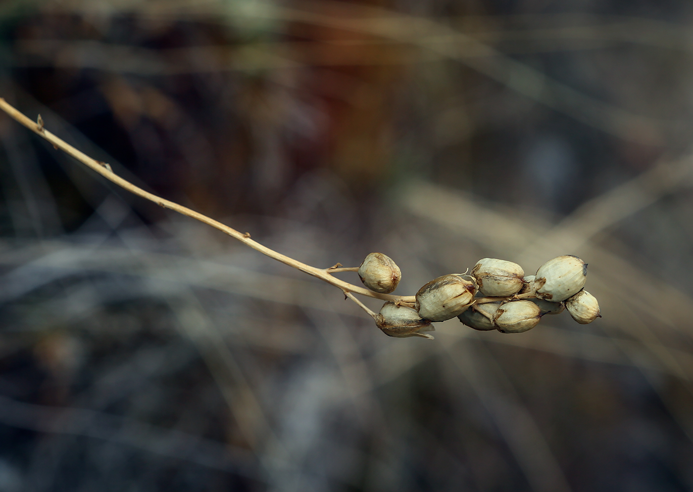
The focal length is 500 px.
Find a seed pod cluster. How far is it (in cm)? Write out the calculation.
Pixel: (483, 296)
Edges: (369, 288), (593, 296)
Apparent span = √((593 − 369)² + (296 − 288)²) = 224 px
Real span ≈ 2.9 cm
Distance = focal length × real span ÷ apparent span = 500 × 2.9 ÷ 224 = 6.5 cm
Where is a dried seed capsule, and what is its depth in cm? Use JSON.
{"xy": [445, 297], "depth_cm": 6.1}
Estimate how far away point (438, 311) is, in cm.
6.2
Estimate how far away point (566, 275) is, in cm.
6.3
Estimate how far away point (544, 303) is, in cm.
6.6
